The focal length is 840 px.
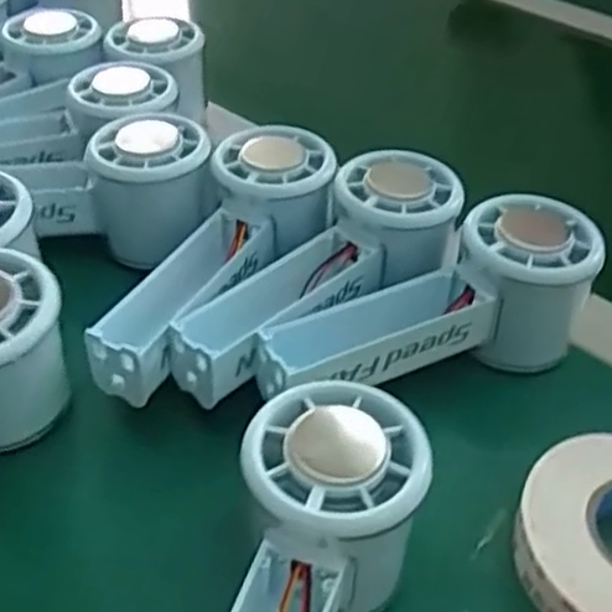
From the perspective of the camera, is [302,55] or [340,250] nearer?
[340,250]

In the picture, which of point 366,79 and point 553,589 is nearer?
point 553,589

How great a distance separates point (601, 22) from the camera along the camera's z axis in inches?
26.49

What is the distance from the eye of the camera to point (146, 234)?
1.343ft

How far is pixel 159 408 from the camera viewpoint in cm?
34.0

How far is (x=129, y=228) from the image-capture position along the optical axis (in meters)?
0.408

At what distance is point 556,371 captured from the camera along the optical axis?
0.372m

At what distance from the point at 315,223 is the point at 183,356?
93 millimetres

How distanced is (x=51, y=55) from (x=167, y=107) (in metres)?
0.090

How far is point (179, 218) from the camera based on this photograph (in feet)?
1.320

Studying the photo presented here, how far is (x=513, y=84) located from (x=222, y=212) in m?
0.786

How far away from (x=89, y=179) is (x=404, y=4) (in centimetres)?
75.6

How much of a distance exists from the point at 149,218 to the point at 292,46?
0.911m

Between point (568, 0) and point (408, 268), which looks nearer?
point (408, 268)

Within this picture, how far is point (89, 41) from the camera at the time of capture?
480mm

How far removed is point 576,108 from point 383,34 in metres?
0.270

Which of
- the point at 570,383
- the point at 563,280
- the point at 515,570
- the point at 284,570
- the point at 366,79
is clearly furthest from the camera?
the point at 366,79

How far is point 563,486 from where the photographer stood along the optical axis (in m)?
0.304

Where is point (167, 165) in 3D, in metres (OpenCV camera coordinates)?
(-0.063, -0.064, 0.380)

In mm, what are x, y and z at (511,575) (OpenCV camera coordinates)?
(71, 93, 300)

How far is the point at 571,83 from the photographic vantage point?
0.999m

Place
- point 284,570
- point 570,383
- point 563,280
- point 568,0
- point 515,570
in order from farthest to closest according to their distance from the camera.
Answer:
point 568,0
point 570,383
point 563,280
point 515,570
point 284,570

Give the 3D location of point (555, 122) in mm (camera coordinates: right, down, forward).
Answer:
(324, -239, 1076)
